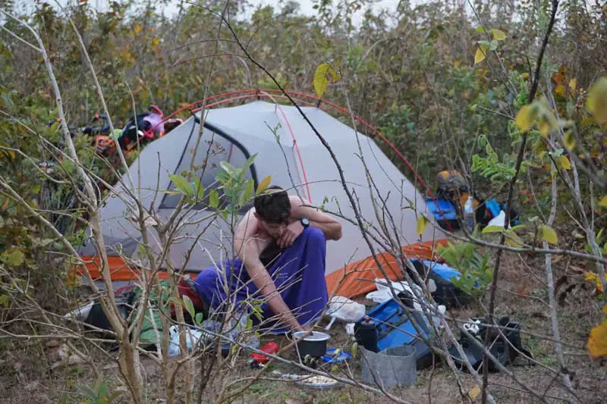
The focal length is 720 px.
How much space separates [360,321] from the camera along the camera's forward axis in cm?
337

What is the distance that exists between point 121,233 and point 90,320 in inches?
43.4

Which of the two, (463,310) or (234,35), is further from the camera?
(463,310)

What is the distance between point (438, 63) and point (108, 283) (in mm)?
5163

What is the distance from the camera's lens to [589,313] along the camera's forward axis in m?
3.46

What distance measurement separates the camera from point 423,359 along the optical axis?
125 inches

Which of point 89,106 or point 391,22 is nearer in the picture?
point 89,106

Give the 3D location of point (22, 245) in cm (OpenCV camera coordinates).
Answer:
(-108, 17, 279)

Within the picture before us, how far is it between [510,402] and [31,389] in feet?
5.94

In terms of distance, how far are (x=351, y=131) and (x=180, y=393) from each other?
2.45m

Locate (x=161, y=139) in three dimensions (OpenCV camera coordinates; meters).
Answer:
(-0.89, -0.39, 4.53)

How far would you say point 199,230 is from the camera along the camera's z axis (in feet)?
13.2

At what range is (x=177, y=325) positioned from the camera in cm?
190

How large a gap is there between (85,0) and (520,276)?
329 centimetres

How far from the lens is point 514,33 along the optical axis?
5543mm

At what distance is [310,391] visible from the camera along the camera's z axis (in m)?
2.97

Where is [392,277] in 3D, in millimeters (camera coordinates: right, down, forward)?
(565, 476, 4578)

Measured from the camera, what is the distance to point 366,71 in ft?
21.0

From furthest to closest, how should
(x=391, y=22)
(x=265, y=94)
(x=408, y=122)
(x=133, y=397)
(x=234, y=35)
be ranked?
1. (x=391, y=22)
2. (x=408, y=122)
3. (x=265, y=94)
4. (x=133, y=397)
5. (x=234, y=35)

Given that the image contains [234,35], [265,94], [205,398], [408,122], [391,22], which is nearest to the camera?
[234,35]

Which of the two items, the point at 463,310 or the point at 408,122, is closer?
the point at 463,310

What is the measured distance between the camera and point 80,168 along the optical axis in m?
1.78

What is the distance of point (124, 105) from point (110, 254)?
1.61 meters
